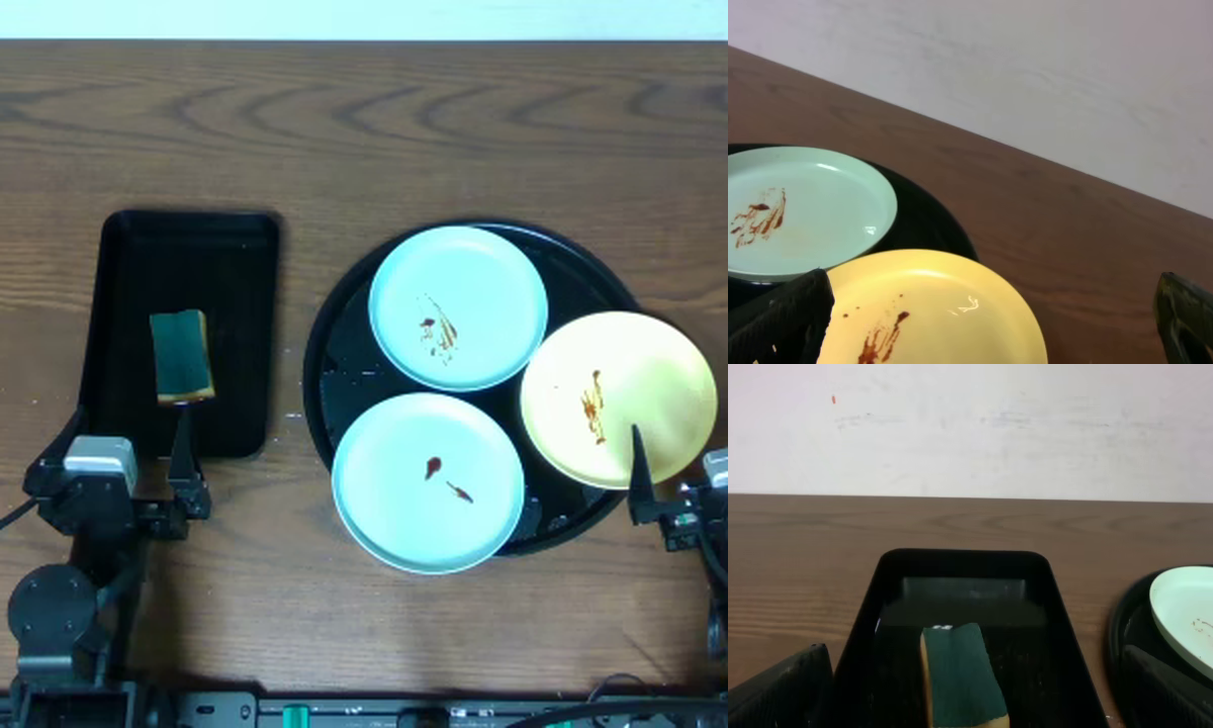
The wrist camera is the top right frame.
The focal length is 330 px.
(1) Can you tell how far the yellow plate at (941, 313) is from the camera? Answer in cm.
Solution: That's 24.9 cm.
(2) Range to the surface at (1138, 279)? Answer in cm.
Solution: 38.5 cm or so.
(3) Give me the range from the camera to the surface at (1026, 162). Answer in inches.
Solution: 22.6 in, roughly.
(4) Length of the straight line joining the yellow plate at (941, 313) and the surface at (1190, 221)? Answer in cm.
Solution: approx 51.3 cm
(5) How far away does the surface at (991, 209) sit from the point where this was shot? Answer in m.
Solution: It's about 0.424 m away.
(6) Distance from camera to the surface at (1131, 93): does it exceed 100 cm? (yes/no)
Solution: No
